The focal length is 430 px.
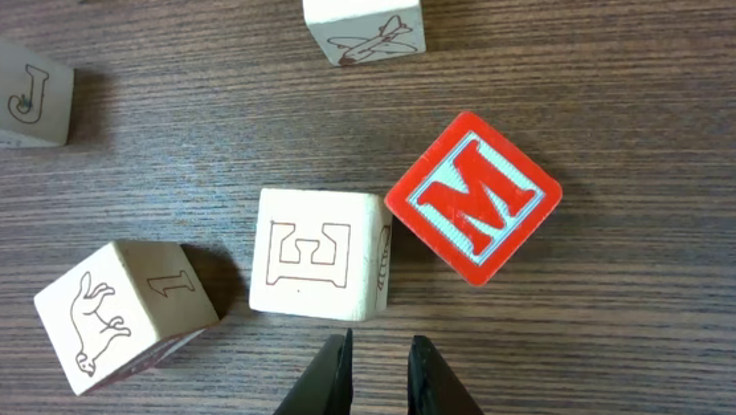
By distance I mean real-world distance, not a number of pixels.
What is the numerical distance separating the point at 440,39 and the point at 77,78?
13.3 centimetres

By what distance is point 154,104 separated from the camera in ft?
0.499

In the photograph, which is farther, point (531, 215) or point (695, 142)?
point (695, 142)

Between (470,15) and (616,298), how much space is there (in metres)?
0.096

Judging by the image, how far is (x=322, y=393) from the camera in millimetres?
67

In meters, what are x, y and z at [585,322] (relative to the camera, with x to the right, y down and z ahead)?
(0.061, 0.032, 0.119)

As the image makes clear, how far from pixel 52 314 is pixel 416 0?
0.127m

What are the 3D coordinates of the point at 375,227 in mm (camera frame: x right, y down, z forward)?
(2, 5, 105)

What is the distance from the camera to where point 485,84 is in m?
0.131

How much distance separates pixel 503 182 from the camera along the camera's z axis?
0.319 feet

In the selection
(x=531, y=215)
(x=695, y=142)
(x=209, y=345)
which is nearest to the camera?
(x=531, y=215)

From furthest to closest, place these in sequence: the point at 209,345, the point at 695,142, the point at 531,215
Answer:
the point at 209,345 → the point at 695,142 → the point at 531,215

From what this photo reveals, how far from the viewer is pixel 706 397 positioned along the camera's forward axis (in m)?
0.112

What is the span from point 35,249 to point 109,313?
6.7 centimetres

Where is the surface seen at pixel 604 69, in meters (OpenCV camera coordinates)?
(0.071, -0.041, 0.125)

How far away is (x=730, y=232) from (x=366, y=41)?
11.5 cm

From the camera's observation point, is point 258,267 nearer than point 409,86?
Yes

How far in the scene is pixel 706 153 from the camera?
0.386ft

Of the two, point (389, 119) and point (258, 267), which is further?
point (389, 119)

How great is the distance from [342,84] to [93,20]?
0.101 m

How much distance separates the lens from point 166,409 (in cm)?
14.0

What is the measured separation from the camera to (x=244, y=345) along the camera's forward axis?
0.138 metres

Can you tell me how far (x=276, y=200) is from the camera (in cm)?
10.8
